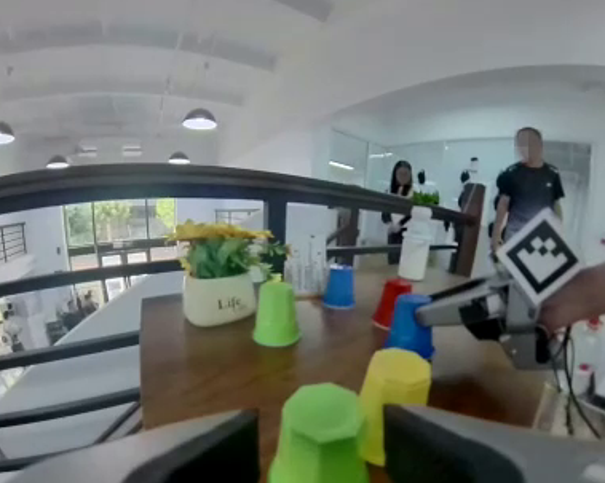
What is the distance between the point at x=267, y=177 and the yellow plastic cup located at x=395, y=394, measured point to point? Round it. Tell me briefly. -> I get 2 ft.
Tell me: the lime-green plastic cup located at x=316, y=456 or the yellow plastic cup located at x=395, y=394, which is nearer the camera? Tell me briefly. -> Looks like the lime-green plastic cup.
Estimate depth: the point at x=251, y=141. Round it. Tell me briefly. -> 15 ft.
Tell me the distance from the viewpoint to the point at x=407, y=141. Round it. Tell me briefly. -> Estimated at 13 ft.
Guess how far the point at x=165, y=125 is from the lens. Round it. Tell me briefly. -> I'd say 16 ft.
